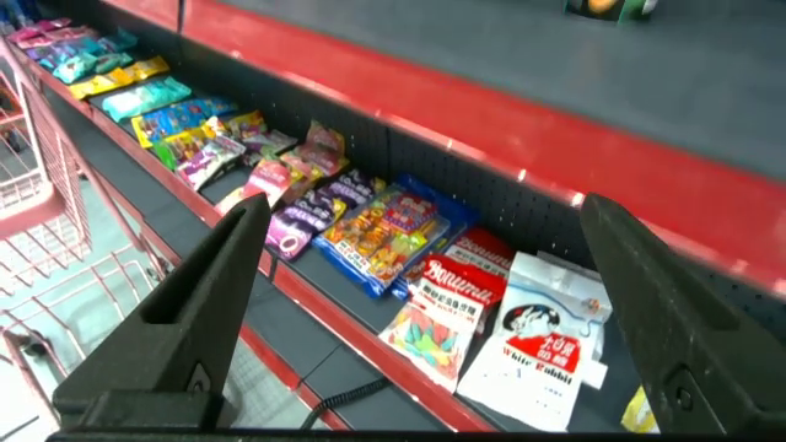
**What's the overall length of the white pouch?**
223 mm

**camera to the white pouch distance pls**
526 mm

